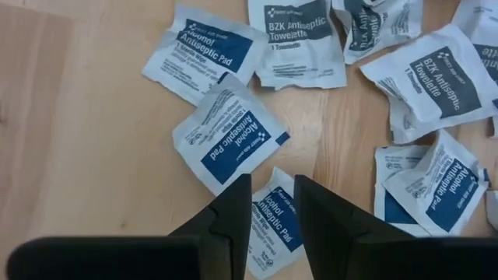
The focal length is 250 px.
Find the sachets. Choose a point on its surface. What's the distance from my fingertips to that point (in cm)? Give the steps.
Where the fingertips would meet: at (274, 183), depth: about 10.9 cm
Sachets: at (229, 140), depth: about 13.1 cm
Ahead = object depth - fingertip depth = 13.1 - 10.9 = 2.2 cm
Right of the fingertips: about -2.1 cm
Down from the fingertips: about -1.9 cm
Distance = sqrt(ahead^2 + right^2 + down^2) = sqrt(2.2^2 + (-2.1)^2 + (-1.9)^2) = 3.6 cm
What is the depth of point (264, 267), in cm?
13.2
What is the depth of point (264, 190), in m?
0.13
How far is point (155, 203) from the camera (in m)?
0.13
